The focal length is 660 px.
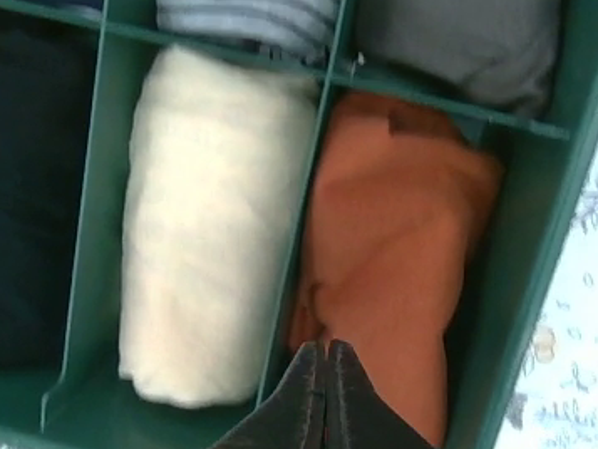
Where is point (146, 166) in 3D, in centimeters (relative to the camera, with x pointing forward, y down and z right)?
(19.3, -1.6, -4.3)

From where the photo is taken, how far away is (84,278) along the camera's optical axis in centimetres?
19.4

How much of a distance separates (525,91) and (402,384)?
0.088 metres

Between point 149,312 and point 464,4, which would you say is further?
point 149,312

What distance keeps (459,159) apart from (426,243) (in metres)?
0.025

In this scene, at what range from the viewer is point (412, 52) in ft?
0.575

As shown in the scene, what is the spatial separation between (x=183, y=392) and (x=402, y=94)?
0.109 meters

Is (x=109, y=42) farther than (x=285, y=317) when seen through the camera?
No

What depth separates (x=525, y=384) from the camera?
0.247 metres

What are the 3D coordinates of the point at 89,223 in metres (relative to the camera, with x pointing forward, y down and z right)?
(0.190, 0.000, -0.059)

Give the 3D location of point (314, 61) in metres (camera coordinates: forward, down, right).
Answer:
(0.181, -0.044, 0.004)

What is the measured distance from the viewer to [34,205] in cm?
19.2

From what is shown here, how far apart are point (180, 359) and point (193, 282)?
0.080 feet

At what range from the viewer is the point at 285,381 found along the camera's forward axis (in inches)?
4.51

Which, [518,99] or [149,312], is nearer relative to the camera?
[518,99]

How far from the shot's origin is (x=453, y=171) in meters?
0.182

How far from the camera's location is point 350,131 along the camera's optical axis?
17.9 cm

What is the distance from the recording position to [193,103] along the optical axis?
0.186 m

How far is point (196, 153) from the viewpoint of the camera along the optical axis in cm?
18.8

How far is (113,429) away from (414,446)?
0.134m

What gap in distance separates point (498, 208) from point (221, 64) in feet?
0.300
